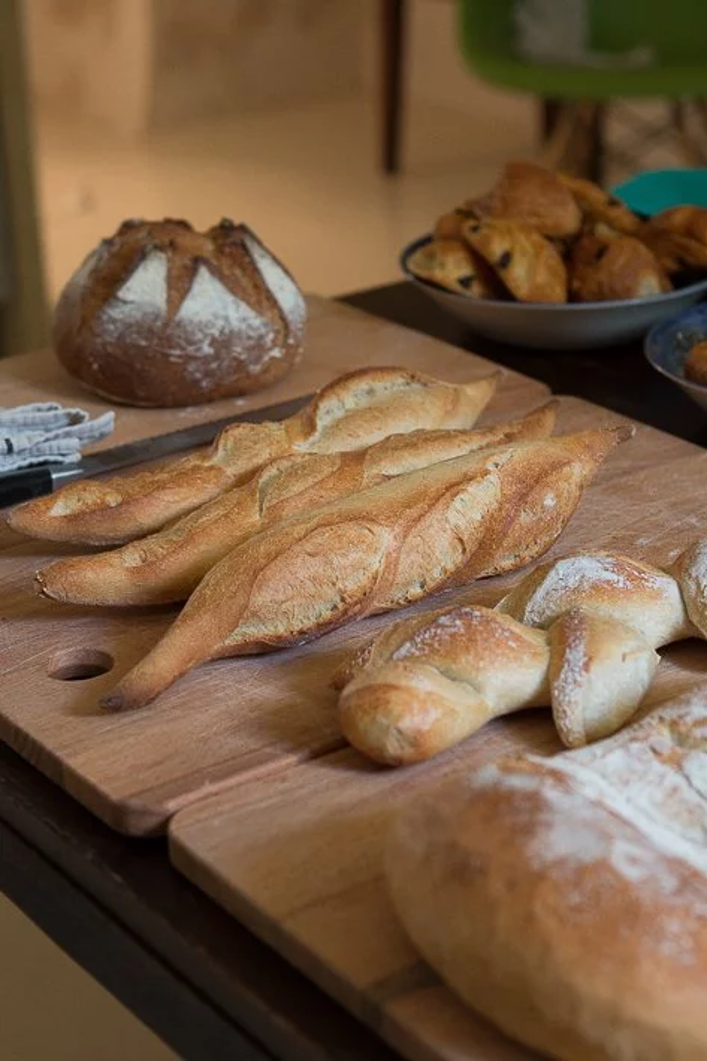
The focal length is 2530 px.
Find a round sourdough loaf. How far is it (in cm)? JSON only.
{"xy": [180, 316], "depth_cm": 207.4}
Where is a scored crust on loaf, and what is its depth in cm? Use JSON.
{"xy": [404, 562], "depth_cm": 172.8}
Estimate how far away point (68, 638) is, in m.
1.736
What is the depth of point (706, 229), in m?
2.268
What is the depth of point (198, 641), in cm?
166.2
